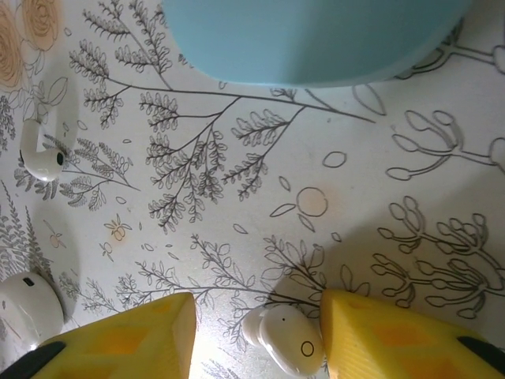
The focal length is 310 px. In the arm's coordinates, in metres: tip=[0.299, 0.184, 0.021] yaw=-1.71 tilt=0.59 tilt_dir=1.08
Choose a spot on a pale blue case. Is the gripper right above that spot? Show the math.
Pale blue case: at (316, 39)
Where the gripper would land: (274, 290)
Error right in the picture ≈ 0.022 m
Error up in the picture ≈ 0.069 m
Picture right, in the arm's axes = (cos(yaw), sin(yaw)) = (cos(-1.71), sin(-1.71)) = (-0.139, -0.990)
Picture up, in the arm's axes = (-sin(yaw), cos(yaw)) = (0.990, -0.139)
Move = error right · picture right + error up · picture up = 0.022 · (-0.139, -0.990) + 0.069 · (0.990, -0.139) = (0.065, -0.031) m
Target = tip + move = (0.299, 0.184) + (0.065, -0.031) = (0.364, 0.153) m
Distance to move = √(0.065² + (-0.031)²) = 0.072 m
Lined up (within 0.02 m)? 0.072 ≥ 0.02, so no
